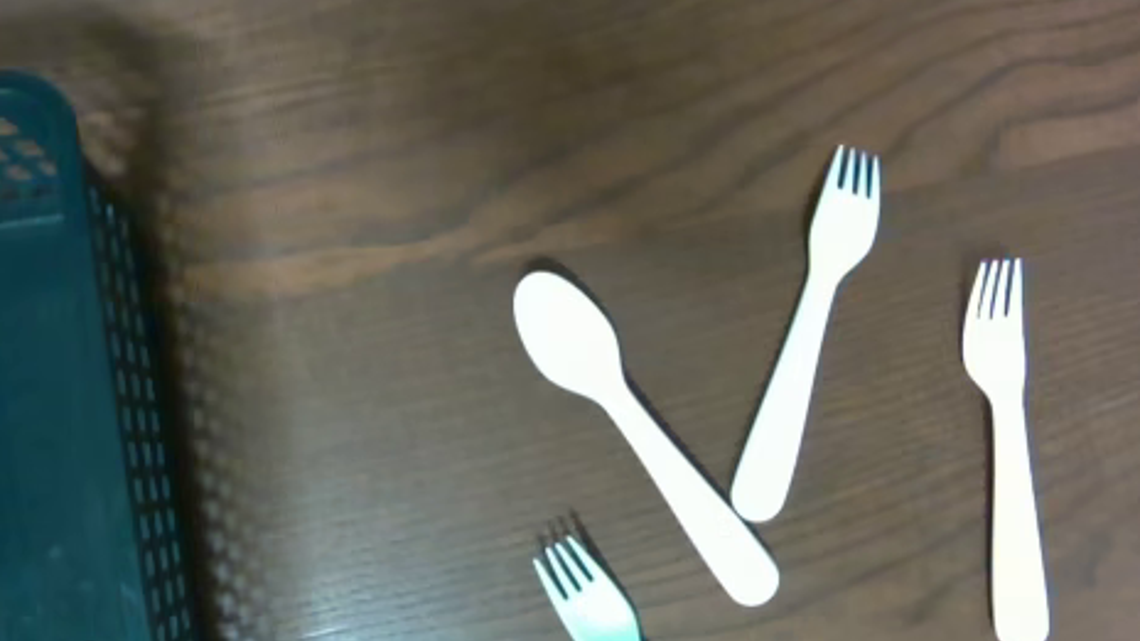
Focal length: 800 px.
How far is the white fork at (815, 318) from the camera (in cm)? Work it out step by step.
True span: about 15.9 cm
Edge pixels: (754, 522), (866, 153)
Span in the image = sqrt((866 - 754)^2 + (522 - 153)^2) = 386 px
Depth = focal length * true span / span in the image = 800 * 15.9 / 386 = 33.0 cm
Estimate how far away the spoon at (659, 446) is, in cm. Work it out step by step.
True span: about 15.7 cm
Edge pixels: (522, 283), (777, 585)
Span in the image = sqrt((777 - 522)^2 + (585 - 283)^2) = 395 px
Depth = focal length * true span / span in the image = 800 * 15.7 / 395 = 31.8 cm
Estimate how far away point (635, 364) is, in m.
0.324
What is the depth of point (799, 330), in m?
0.324
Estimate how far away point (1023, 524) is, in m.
0.325
